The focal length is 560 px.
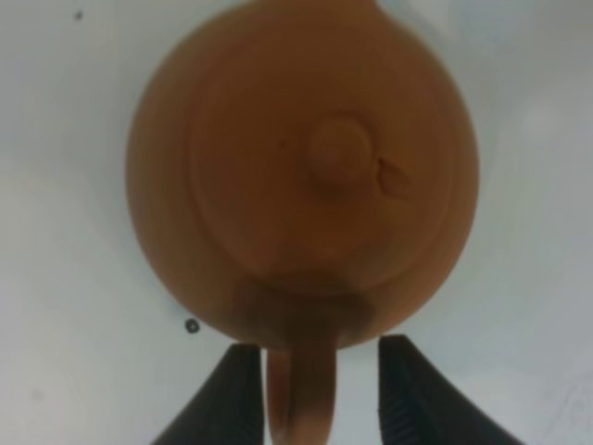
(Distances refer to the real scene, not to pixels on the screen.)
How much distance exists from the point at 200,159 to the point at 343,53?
57mm

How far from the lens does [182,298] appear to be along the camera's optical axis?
7.06 inches

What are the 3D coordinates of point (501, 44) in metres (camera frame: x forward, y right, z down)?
(0.191, 0.070, -0.062)

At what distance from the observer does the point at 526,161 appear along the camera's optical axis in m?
0.193

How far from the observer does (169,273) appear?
0.178m

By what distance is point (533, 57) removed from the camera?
0.192m

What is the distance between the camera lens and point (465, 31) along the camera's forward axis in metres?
0.189

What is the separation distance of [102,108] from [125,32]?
0.025 metres

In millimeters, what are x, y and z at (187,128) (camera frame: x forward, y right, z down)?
(174, -33, -30)

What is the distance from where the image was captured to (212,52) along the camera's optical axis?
17.7 cm

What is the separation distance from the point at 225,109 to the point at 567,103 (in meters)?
0.117

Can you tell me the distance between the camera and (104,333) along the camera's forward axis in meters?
0.179

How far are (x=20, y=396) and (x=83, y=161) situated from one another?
0.076 meters

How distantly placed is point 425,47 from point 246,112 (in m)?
0.065

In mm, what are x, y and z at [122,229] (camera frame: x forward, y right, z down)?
(179, -55, 1)

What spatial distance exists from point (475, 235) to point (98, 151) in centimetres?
12.8

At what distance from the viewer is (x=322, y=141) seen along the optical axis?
0.572 feet

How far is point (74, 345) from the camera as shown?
0.178 m
